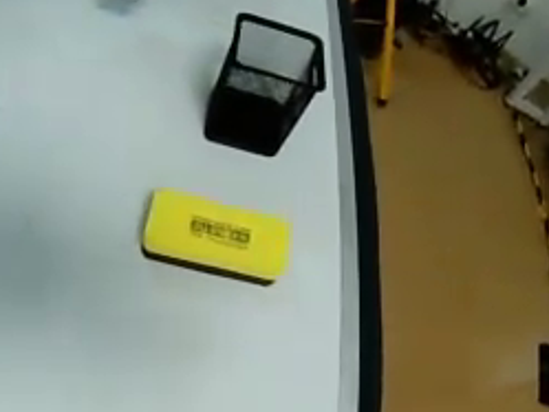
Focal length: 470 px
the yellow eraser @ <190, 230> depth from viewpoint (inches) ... 13.5
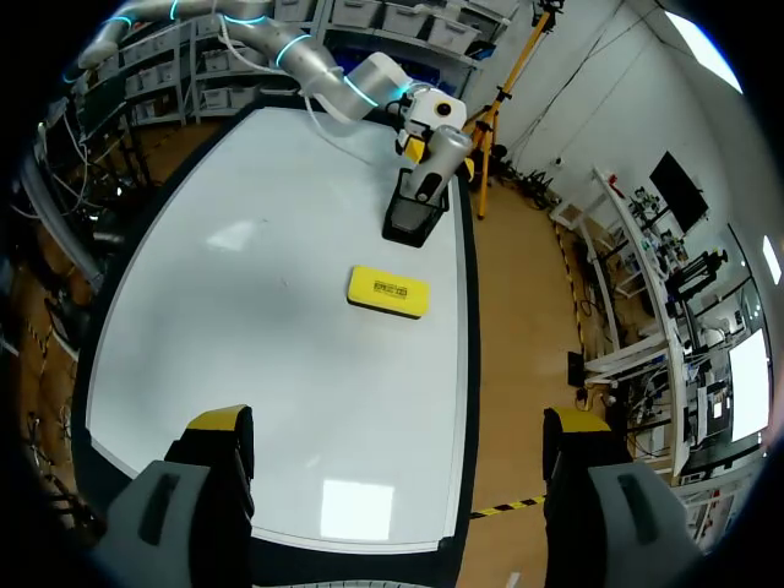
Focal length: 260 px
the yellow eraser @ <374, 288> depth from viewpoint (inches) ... 13.5
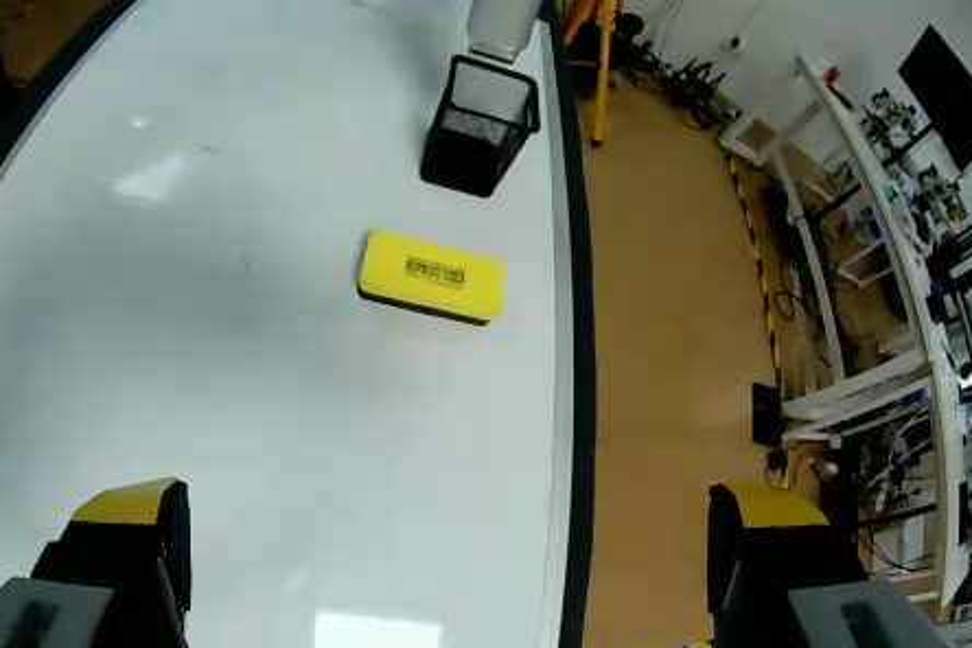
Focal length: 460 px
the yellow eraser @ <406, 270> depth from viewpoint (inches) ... 13.5
